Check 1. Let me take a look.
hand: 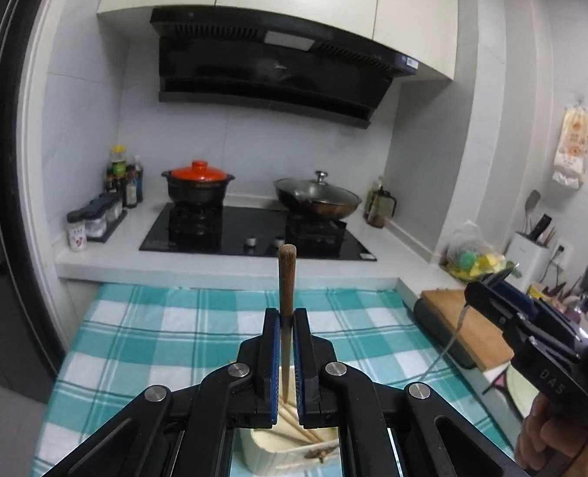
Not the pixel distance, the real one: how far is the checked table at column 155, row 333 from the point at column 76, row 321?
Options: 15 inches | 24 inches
15 inches
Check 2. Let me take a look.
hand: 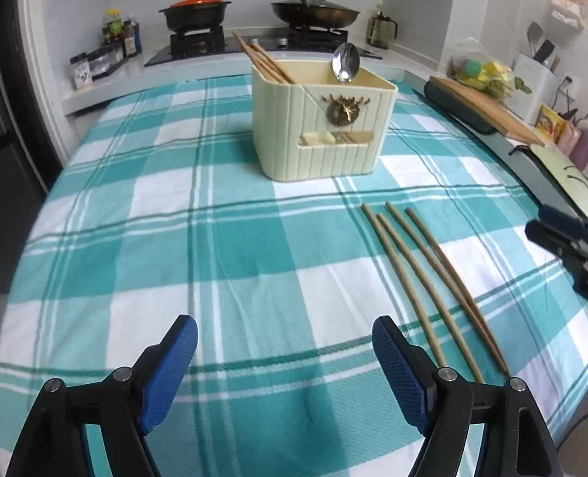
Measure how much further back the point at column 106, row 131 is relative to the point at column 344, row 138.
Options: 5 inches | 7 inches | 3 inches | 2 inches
5 inches
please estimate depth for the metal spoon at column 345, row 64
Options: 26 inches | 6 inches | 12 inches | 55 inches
12 inches
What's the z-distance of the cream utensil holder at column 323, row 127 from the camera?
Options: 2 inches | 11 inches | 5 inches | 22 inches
11 inches
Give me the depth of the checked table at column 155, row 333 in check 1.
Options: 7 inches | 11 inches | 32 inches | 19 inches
19 inches
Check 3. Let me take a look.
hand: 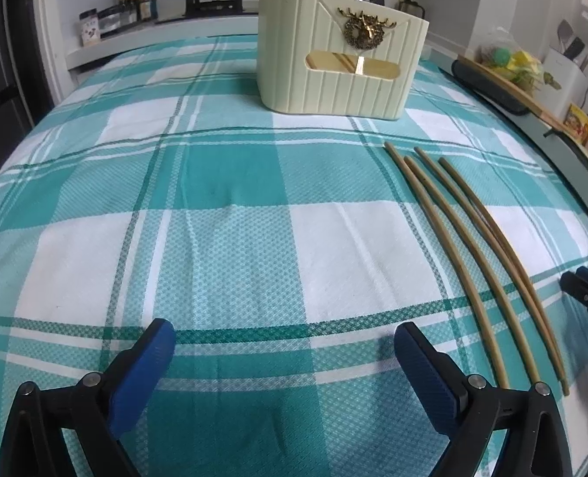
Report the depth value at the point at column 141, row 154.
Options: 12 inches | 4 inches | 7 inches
7 inches
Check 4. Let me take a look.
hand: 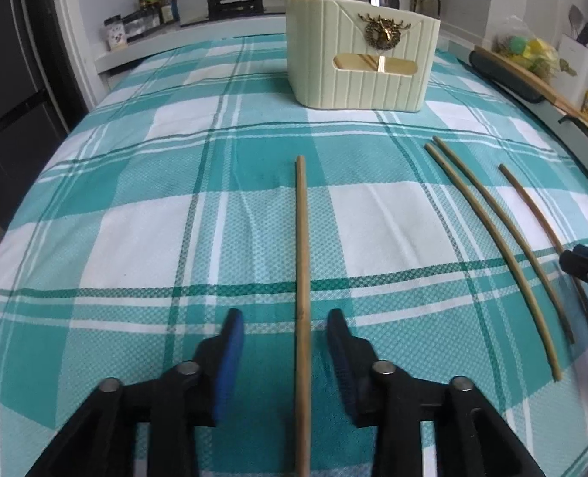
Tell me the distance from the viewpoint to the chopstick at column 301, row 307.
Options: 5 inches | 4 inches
5 inches
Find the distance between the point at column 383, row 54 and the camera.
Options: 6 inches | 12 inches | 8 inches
8 inches
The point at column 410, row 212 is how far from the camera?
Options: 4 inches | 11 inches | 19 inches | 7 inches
7 inches
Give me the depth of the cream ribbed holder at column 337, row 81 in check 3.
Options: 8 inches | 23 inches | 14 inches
8 inches
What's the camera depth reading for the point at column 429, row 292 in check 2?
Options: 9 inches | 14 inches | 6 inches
9 inches
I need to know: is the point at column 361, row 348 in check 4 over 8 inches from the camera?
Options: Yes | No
No
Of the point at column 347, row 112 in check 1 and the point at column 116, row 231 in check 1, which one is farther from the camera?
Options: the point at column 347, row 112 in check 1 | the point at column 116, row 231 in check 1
the point at column 347, row 112 in check 1
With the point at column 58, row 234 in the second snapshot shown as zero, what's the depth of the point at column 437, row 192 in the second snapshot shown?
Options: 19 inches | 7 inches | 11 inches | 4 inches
4 inches
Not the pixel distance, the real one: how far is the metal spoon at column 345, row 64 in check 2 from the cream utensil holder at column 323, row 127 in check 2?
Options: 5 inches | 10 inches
5 inches
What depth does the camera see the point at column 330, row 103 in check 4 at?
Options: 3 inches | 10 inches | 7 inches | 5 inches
10 inches
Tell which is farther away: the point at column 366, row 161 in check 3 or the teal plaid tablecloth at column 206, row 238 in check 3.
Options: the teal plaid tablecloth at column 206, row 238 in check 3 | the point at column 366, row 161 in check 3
the point at column 366, row 161 in check 3
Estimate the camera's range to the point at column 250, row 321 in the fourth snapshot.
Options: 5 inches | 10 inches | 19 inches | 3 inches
5 inches
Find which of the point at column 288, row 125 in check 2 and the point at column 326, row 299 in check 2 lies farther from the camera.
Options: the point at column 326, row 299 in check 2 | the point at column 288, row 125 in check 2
the point at column 288, row 125 in check 2
